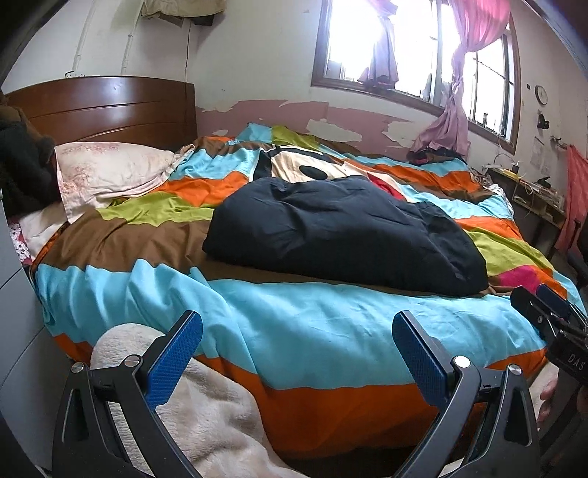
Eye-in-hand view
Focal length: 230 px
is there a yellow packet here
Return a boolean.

false

In this picture, how far from the camera is the point at 269,141 (inches)?

46.0

distance from camera to the pink pillow (inches)?

19.4

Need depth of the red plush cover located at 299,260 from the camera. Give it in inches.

red plush cover not found

Find the cream fleece blanket and give the pixel.

206,412

Can the camera see the dark navy garment right now? Return a boolean.

true

What's the camera depth reading for the striped bedspread located at 294,331 (inches)?

9.1

